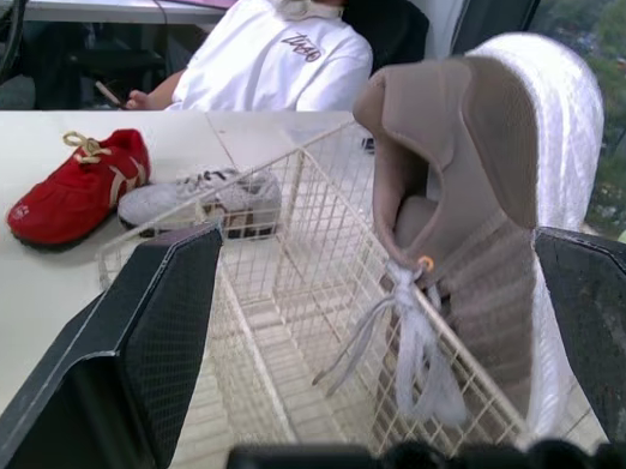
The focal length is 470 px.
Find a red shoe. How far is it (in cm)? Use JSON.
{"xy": [62, 210], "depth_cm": 43.2}
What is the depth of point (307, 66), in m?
0.990
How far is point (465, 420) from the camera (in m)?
0.201
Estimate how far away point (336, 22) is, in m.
1.015
